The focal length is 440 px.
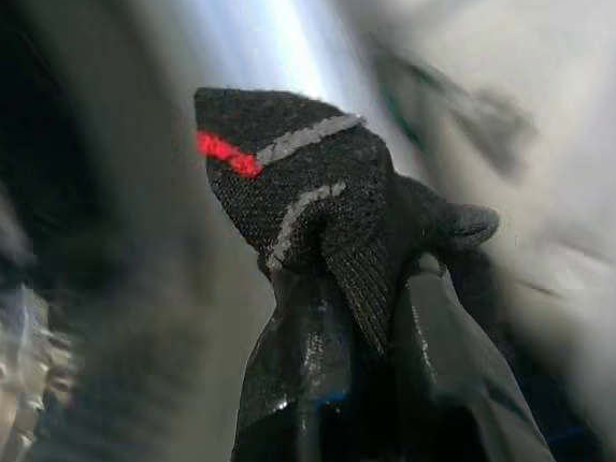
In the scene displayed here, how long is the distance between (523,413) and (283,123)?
59 millimetres

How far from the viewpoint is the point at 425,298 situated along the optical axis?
0.218 ft

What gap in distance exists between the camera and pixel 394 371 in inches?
2.66

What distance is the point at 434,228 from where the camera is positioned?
0.284 feet

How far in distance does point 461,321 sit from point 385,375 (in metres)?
0.01

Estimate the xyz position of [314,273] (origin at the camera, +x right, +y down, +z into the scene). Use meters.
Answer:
(0.001, 0.007, 0.072)

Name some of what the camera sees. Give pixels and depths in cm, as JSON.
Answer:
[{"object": "garment", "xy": [310, 200], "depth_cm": 7.0}]

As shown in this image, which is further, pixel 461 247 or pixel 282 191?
pixel 461 247

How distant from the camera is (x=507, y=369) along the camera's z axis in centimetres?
6.7

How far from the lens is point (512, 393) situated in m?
0.06

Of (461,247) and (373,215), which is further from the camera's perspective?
(461,247)

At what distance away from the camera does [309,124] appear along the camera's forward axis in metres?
0.08

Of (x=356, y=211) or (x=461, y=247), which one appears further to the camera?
(x=461, y=247)

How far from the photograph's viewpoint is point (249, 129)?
7.8cm

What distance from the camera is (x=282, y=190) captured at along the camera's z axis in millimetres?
72

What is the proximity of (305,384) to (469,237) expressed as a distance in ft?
0.21

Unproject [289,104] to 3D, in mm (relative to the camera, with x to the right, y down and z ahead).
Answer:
(-4, -24, 84)
